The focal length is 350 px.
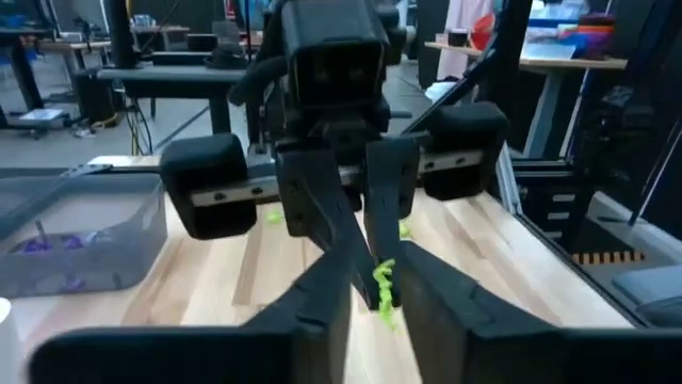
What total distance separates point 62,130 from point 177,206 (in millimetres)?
4483

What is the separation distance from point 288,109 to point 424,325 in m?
0.143

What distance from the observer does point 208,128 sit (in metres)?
3.465

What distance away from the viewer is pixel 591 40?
1844mm

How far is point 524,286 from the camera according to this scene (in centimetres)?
39.3

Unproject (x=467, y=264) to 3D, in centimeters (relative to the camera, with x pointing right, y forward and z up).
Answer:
(15.4, 43.0, -8.6)

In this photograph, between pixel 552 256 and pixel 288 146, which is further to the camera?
pixel 552 256

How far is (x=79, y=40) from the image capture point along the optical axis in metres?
3.916

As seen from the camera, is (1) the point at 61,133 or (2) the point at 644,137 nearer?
(2) the point at 644,137

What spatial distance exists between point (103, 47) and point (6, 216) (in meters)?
4.867

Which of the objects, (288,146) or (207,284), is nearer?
(288,146)

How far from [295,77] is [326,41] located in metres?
0.024

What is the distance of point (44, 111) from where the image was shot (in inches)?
142.73

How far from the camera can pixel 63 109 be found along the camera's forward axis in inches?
147.43

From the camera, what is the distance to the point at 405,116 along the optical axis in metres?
0.900

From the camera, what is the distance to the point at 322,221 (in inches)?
6.88

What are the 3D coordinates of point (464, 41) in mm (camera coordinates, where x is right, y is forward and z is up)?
(925, 2644, 1187)

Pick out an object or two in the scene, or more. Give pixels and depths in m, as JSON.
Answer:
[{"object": "trinket", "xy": [385, 287], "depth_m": 0.139}]
